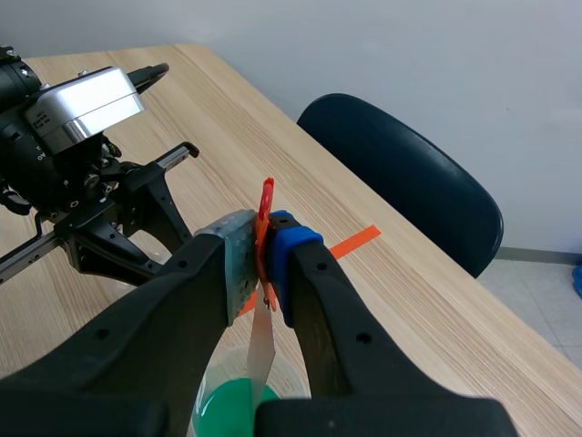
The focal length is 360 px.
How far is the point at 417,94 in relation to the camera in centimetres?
97.1

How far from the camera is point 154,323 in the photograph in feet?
0.226

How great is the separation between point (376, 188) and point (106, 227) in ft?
1.614

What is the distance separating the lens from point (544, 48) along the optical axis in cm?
88.9

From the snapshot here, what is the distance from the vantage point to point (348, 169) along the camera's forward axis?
2.075 feet

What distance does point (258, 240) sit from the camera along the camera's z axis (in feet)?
0.398

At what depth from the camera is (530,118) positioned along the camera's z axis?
1038 millimetres

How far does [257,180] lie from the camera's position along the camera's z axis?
0.569m

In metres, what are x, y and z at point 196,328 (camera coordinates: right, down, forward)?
(-0.023, 0.027, 0.088)

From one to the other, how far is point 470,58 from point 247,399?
96.1 cm

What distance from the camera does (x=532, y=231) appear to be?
141.2 cm

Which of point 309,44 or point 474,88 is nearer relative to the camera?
point 309,44

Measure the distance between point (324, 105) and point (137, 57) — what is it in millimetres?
419

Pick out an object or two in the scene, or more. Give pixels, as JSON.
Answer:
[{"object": "clip", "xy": [266, 211]}, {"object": "green beaker", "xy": [226, 410]}, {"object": "strip", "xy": [261, 355]}]

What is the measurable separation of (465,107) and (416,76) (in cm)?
19.1

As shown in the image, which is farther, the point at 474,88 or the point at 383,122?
the point at 474,88

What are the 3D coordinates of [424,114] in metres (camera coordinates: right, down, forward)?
(0.386, -0.300, 1.017)

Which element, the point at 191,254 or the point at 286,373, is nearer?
the point at 191,254
